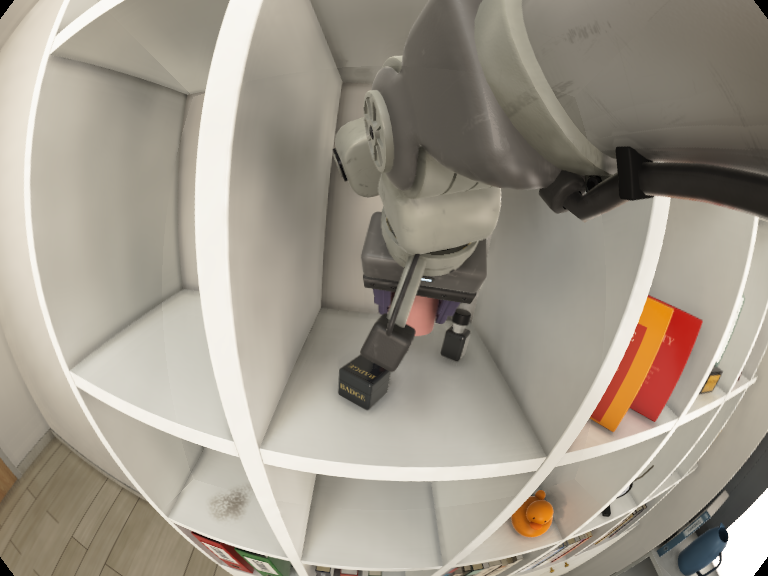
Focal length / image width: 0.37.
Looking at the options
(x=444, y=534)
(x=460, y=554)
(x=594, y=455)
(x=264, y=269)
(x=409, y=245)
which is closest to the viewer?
(x=409, y=245)

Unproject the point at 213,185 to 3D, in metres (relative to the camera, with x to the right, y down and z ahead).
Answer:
(-0.091, -0.055, 0.126)

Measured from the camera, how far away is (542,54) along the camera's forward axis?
0.033m

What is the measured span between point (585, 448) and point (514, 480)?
0.296ft

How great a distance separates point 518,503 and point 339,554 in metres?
0.364

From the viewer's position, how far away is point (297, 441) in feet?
0.702

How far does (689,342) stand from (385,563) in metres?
0.612

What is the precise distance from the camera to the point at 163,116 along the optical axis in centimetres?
30.0

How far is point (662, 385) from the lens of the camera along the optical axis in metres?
0.229

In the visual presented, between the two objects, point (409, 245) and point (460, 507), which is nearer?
point (409, 245)

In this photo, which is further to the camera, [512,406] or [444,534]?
[444,534]

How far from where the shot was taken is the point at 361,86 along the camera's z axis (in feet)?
1.160

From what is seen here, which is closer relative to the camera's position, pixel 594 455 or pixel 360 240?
pixel 594 455

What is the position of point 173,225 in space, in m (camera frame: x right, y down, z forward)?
(-0.383, -0.114, 0.406)

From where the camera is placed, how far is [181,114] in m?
0.342

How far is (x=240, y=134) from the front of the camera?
12.4cm

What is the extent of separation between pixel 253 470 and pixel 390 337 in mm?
201

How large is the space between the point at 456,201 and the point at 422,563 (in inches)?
23.96

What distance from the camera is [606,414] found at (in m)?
0.237

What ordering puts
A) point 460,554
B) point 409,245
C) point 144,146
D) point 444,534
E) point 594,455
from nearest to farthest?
point 409,245 → point 594,455 → point 144,146 → point 460,554 → point 444,534

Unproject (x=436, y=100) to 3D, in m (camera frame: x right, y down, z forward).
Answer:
(0.014, -0.052, 0.065)

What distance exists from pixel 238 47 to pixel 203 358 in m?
0.324

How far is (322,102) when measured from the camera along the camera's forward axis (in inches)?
10.74
